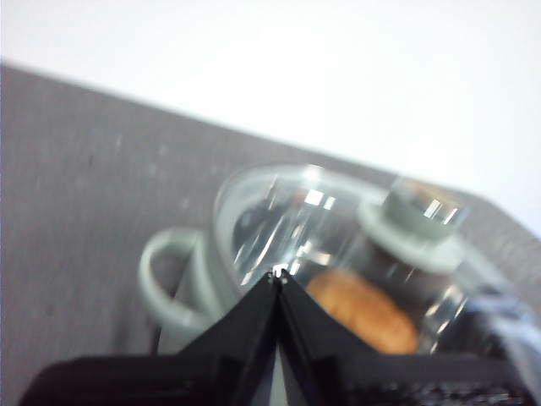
(1) Tell me how much farther the gripper must advance to line up with the lid seen at (x=287, y=221). Report lengths in inches. Reply in plain English.
Solution: The axial distance from the jaws to the lid seen at (x=287, y=221) is 7.4 in.
(2) Tell me how much farther the gripper must advance to line up with the orange-brown potato seen at (x=363, y=309). Report lengths in inches. Reply in plain English.
Solution: The axial distance from the jaws to the orange-brown potato seen at (x=363, y=309) is 5.2 in.
(3) Lateral offset direction of the orange-brown potato seen at (x=363, y=309) relative to the TCP: left or right? Reply in plain English.
Solution: The lateral correction needed for the orange-brown potato seen at (x=363, y=309) is to the right.
